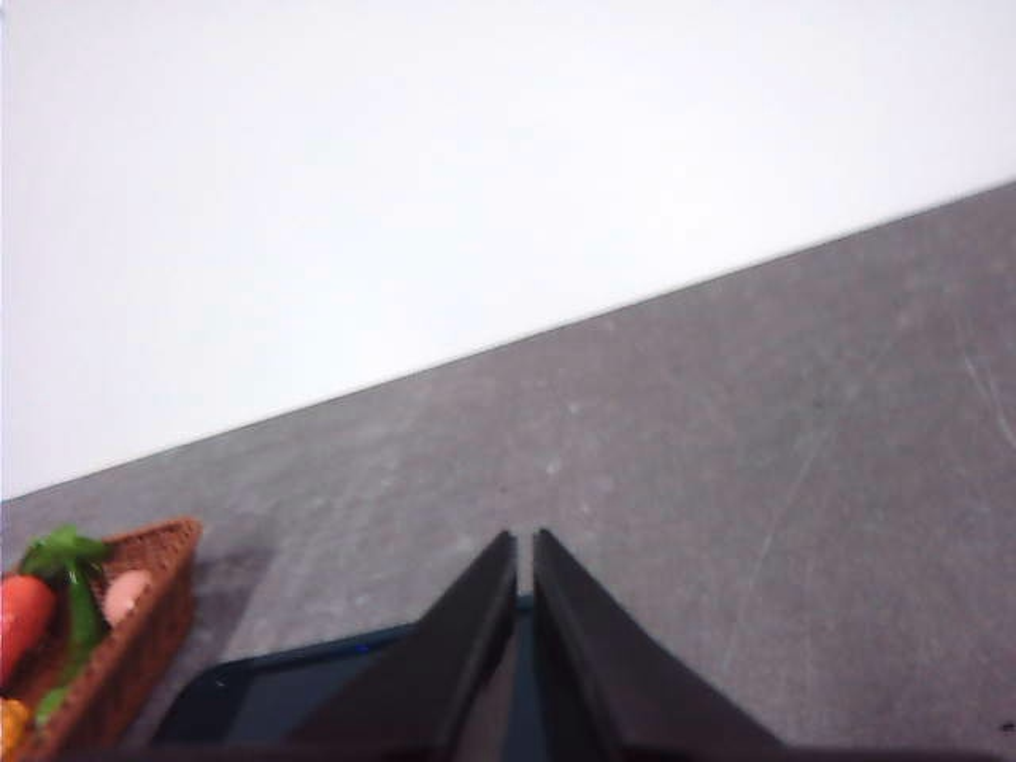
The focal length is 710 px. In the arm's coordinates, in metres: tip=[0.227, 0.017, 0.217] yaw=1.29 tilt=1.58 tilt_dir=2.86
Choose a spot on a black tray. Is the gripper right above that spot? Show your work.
Black tray: pixel (288, 699)
Going straight down, the gripper lands: below the image
Offset right in the image ≈ -0.210 m
Offset up in the image ≈ 0.207 m
Image right, in the arm's axes = (cos(yaw), sin(yaw)) = (cos(1.29), sin(1.29)) = (0.277, 0.961)
Image up, in the arm's axes = (-sin(yaw), cos(yaw)) = (-0.961, 0.277)
Move = offset right · image right + offset up · image up = -0.210 · (0.277, 0.961) + 0.207 · (-0.961, 0.277) = (-0.257, -0.144) m
Goal = tip + move = (0.227, 0.017) + (-0.257, -0.144) = (-0.030, -0.127) m
Length of the move = √((-0.257)² + (-0.144)²) = 0.295 m
Lined up (within 0.02 m)? 0.295 ≥ 0.02, so no
